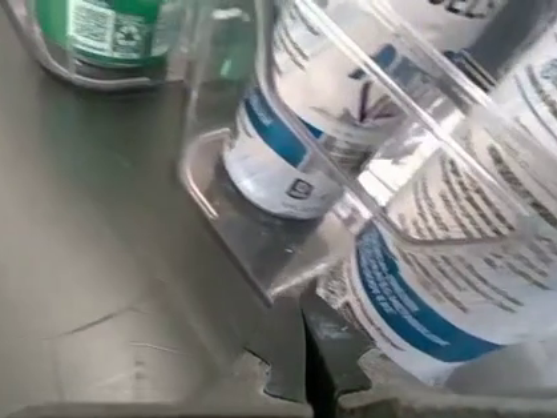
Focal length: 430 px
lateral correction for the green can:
left: 2.5 inches
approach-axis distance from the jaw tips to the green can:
4.0 inches
